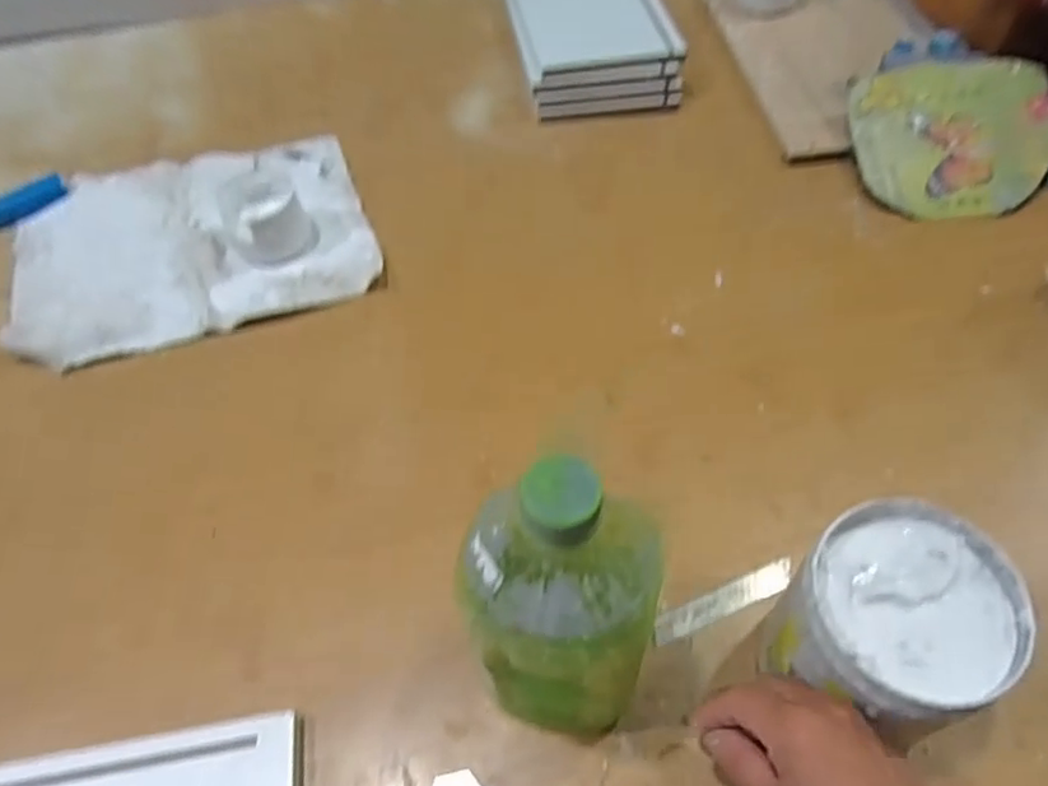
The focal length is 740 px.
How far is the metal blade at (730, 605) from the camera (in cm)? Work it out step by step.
Edge pixels: (654, 636), (791, 570)
Physical size ≈ 9.3 cm
Apparent size = √((791 − 654)² + (636 − 570)²) = 152 px
Depth = focal length × physical size / apparent size = 740 × 9.3 / 152 = 45.3 cm
